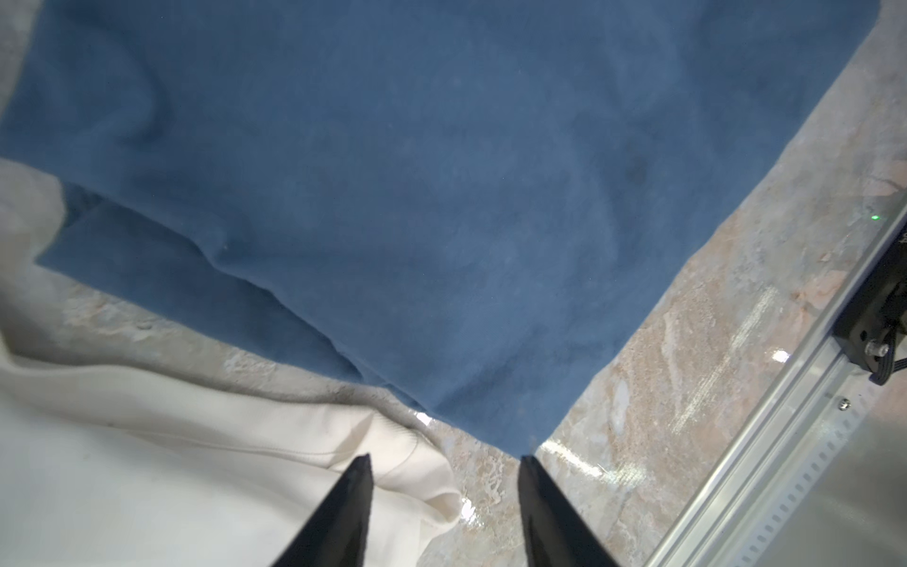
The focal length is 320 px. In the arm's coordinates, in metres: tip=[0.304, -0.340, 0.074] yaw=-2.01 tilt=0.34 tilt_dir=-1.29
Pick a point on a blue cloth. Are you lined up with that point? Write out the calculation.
Blue cloth: pixel (417, 193)
Where the gripper would land: (423, 392)
Gap right in the image ≈ 0.000 m
Gap up in the image ≈ 0.075 m
Image right, in the arm's axes = (cos(yaw), sin(yaw)) = (cos(-2.01), sin(-2.01)) = (-0.425, -0.905)
Image up, in the arm's axes = (-sin(yaw), cos(yaw)) = (0.905, -0.425)
Move = gap right · image right + gap up · image up = 0.000 · (-0.425, -0.905) + 0.075 · (0.905, -0.425) = (0.068, -0.032) m
Target = tip + move = (0.304, -0.340) + (0.068, -0.032) = (0.372, -0.372) m
Distance to move = √(0.068² + (-0.032)²) = 0.075 m
Lined up (within 0.02 m)? 0.075 ≥ 0.02, so no
